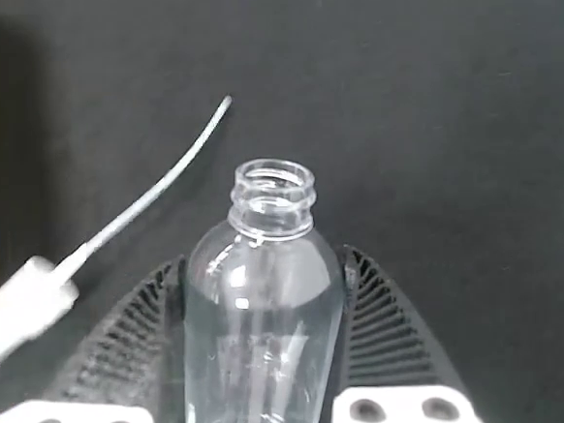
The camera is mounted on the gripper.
Prompt: Is the separation between the open bottle near (262, 321) and the camera under 2 inches? Write 1 for yes and 0 for no.
Response: 0

Prompt: How far away does point (491, 216) sit from the point where this was shot (inches)?
Response: 7.4 inches

Prompt: How far back from the lens is point (88, 75) (inches)?
Response: 7.9 inches

Prompt: please estimate depth for point (540, 344)
[inches]
Response: 7.0 inches

Prompt: Length of the straight line joining the open bottle near (262, 321) and point (306, 65) (inches)?
Response: 5.3 inches

Prompt: Report the depth value at point (268, 333). [inches]
Response: 4.4 inches

Prompt: Checking: how far is point (446, 312) from my camera right now (inches)?
Response: 7.1 inches

Prompt: I want to know how far point (306, 65) is from the camera. [inches]
Response: 8.0 inches

